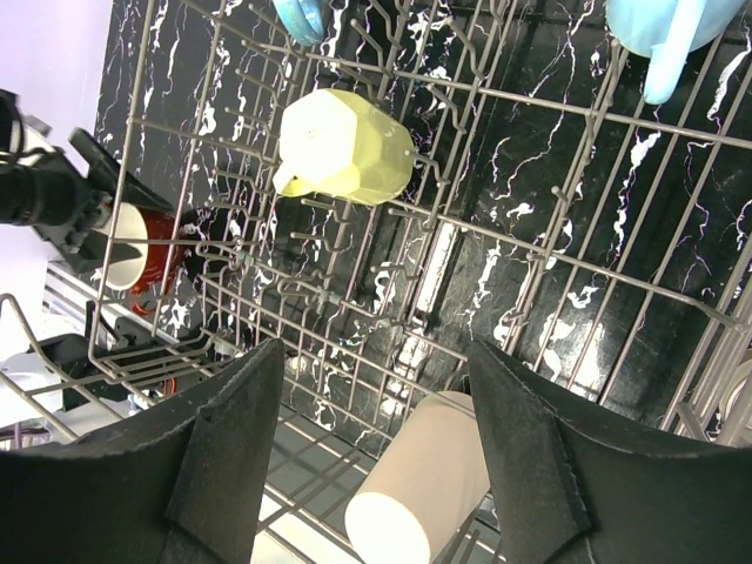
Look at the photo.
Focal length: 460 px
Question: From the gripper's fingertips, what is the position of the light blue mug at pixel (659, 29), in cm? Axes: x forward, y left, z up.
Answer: (12.6, -17.1, 17.5)

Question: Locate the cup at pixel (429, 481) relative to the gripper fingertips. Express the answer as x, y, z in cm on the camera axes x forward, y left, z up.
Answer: (14.4, -3.3, -10.5)

